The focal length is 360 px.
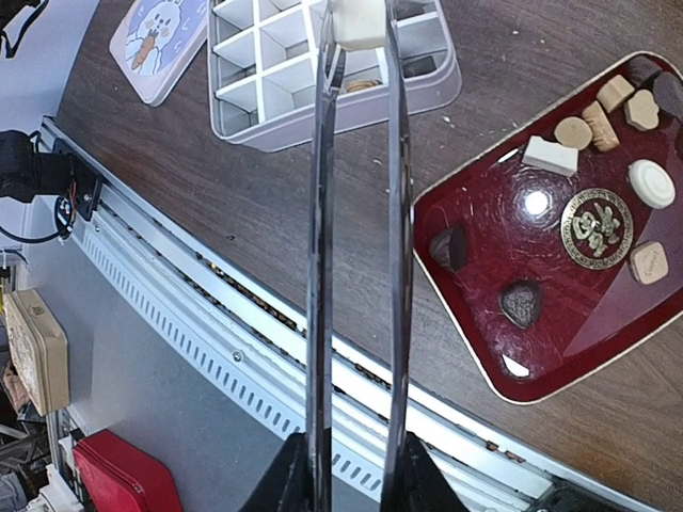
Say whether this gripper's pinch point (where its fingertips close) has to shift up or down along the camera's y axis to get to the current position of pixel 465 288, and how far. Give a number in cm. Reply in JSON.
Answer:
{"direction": "up", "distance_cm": 3.0}

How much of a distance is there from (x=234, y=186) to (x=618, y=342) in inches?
13.28

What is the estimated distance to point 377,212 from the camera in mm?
269

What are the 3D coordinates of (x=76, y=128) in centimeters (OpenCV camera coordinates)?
(-42.4, -19.5, 43.4)

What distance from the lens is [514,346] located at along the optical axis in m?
0.23

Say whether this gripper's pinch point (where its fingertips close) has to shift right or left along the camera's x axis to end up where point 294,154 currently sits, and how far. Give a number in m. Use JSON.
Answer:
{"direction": "left", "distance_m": 0.046}

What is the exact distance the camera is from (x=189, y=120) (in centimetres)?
33.4

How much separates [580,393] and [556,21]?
0.28 m

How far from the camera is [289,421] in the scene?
310mm

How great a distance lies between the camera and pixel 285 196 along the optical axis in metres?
0.30

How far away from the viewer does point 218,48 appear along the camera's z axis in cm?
25.2

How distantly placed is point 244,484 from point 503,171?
0.41 meters

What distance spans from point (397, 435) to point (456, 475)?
24.3 cm

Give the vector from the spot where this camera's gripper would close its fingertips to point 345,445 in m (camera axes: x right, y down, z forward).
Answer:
(-0.003, 0.116, 0.199)

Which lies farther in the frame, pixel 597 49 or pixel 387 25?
pixel 597 49

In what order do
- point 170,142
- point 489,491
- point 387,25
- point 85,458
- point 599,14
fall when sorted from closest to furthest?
point 387,25
point 599,14
point 489,491
point 170,142
point 85,458

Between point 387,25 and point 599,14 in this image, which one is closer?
point 387,25

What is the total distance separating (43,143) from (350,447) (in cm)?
71.4

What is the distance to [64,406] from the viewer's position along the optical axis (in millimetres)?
501

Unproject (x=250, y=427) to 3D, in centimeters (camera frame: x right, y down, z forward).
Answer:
(-9.8, 17.6, 32.9)

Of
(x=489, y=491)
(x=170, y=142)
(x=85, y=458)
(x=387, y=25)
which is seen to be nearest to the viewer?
(x=387, y=25)

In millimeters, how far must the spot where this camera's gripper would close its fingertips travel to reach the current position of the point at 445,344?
179

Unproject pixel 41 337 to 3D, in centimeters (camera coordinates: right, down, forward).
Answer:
(-50.4, 13.9, 43.7)

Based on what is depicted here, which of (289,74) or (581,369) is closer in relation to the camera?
(581,369)

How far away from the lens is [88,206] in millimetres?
405

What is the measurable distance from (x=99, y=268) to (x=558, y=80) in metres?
0.55

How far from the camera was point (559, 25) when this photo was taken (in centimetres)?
20.2
